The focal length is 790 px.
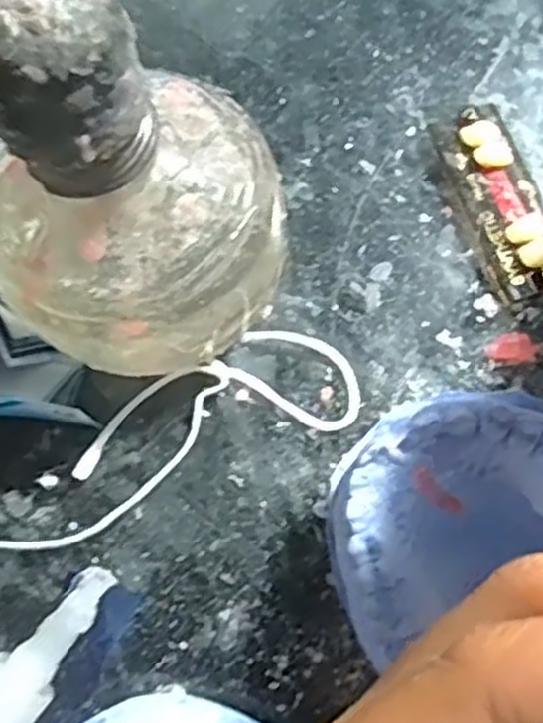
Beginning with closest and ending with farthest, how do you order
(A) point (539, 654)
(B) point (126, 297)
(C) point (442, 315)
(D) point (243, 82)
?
(A) point (539, 654) < (B) point (126, 297) < (C) point (442, 315) < (D) point (243, 82)

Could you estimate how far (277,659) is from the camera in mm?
198

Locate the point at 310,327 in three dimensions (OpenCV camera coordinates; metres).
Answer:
(0.011, -0.010, 0.222)

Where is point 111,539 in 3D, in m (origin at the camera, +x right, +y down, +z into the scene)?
(-0.041, 0.046, 0.210)

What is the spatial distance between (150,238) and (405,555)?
93 millimetres

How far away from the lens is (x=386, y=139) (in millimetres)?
238

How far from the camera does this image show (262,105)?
24.6 centimetres

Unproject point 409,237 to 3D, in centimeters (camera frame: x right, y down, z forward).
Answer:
(4.0, -3.6, 22.8)

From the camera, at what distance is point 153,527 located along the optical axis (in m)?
0.210

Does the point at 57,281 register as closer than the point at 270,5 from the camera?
Yes

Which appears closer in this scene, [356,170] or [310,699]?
[310,699]

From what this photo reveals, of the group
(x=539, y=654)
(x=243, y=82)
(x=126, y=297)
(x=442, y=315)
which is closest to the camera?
(x=539, y=654)

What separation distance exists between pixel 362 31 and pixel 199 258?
0.118 m

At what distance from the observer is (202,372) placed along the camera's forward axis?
0.216 m

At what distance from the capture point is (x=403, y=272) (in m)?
0.225

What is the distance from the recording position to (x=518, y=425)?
0.575ft

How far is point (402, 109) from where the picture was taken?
9.47 inches

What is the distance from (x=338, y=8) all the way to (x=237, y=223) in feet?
0.370

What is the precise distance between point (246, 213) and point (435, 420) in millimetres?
65

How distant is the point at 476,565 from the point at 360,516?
3.7 cm

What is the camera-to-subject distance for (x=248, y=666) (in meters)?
0.198

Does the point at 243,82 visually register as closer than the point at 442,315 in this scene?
No

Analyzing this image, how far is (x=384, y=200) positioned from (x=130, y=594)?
0.130 metres
